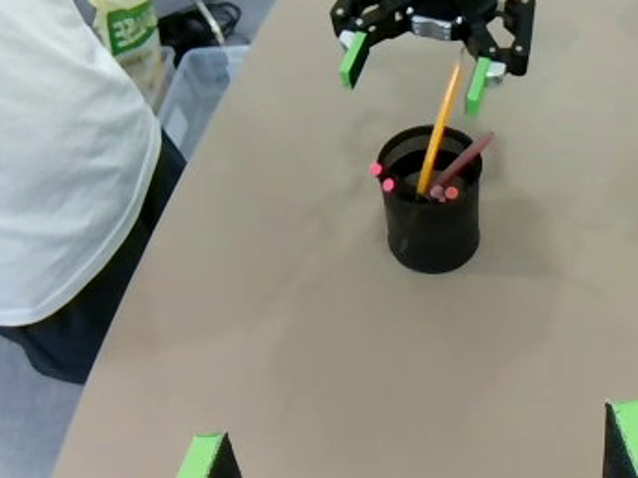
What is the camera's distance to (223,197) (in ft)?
2.179

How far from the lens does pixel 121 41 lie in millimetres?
1880

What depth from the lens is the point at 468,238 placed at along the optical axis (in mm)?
552

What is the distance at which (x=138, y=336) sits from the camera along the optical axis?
593 mm

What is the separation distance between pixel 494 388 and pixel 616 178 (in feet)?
0.804

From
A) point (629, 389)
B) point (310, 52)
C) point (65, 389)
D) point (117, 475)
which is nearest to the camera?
point (629, 389)

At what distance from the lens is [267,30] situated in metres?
0.799

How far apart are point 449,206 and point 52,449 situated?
56.53 inches

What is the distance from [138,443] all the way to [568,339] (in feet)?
1.207

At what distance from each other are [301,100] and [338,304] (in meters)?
0.254

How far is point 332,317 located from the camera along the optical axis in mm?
570

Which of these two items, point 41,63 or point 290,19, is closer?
point 41,63

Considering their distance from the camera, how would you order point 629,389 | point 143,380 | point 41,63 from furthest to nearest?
point 41,63 → point 143,380 → point 629,389

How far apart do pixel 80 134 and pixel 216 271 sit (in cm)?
24.3

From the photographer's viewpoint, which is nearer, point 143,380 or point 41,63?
point 143,380

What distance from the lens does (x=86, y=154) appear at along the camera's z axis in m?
0.730

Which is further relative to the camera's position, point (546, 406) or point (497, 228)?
point (497, 228)

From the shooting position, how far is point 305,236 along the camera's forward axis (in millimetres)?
622

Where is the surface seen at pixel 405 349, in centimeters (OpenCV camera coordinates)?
(7.0, 9.0, 54.2)

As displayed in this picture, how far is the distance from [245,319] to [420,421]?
17.7cm

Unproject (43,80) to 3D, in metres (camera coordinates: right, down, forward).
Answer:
(-0.290, -0.163, 0.651)

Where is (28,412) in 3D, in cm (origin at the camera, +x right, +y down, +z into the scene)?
(-77.9, 44.8, 163.7)

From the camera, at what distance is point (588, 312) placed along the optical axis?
52.8cm
